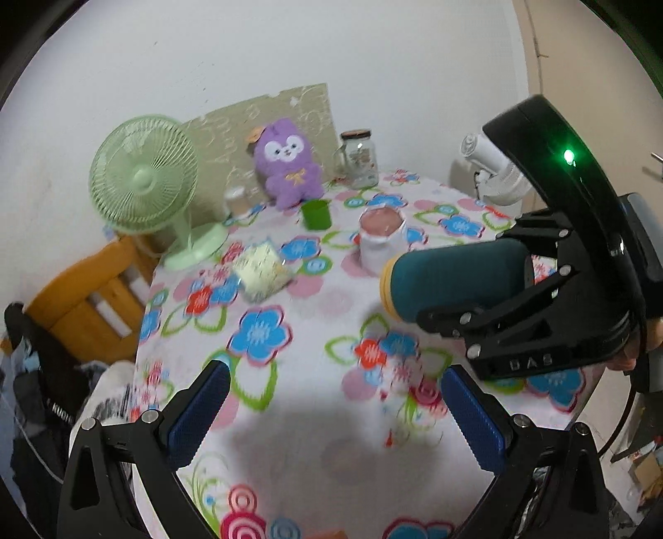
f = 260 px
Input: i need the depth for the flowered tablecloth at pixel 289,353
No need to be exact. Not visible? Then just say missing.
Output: 28 centimeters.
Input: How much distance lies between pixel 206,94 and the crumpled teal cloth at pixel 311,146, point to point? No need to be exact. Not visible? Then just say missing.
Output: missing
